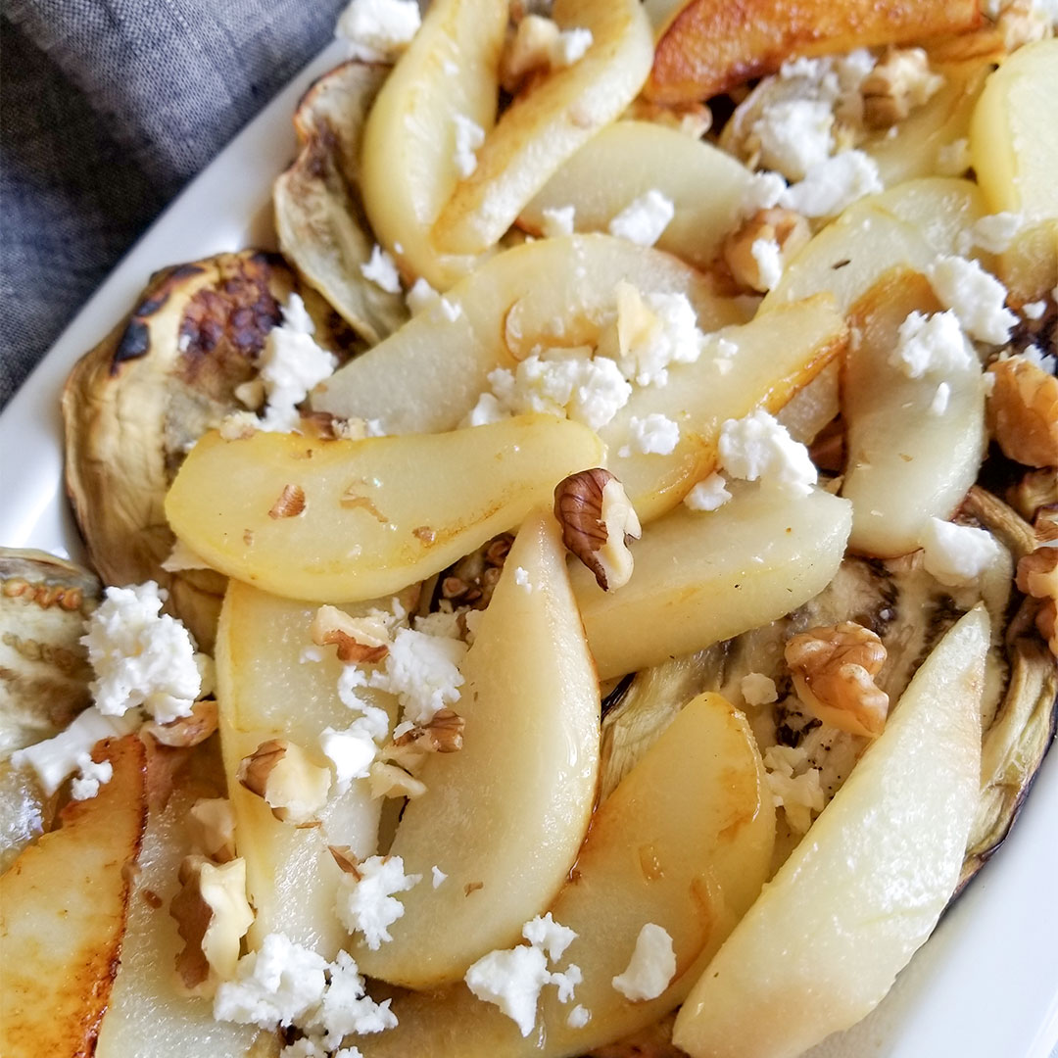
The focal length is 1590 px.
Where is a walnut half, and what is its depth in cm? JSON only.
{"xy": [598, 524], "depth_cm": 23.9}
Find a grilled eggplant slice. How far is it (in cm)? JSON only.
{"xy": [170, 411], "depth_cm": 27.4}
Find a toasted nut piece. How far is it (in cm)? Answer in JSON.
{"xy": [210, 921], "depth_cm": 22.6}
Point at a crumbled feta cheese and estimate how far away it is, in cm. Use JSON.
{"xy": [141, 656], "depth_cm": 24.8}
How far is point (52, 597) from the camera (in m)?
0.258
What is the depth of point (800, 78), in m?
0.302
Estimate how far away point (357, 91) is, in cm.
30.3
